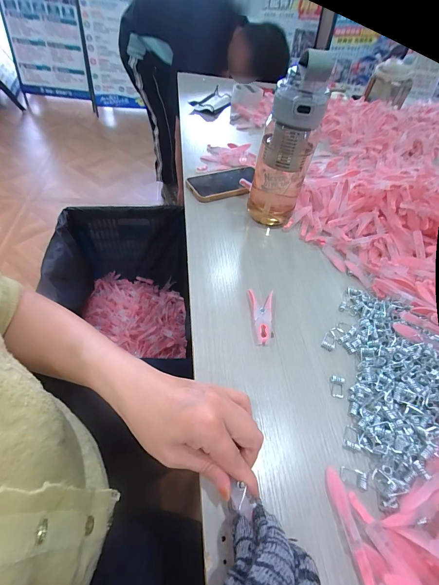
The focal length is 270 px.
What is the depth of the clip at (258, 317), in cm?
35.0
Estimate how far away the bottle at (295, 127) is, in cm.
40.8
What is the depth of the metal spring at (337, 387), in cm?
30.6
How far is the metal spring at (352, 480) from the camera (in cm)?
25.2
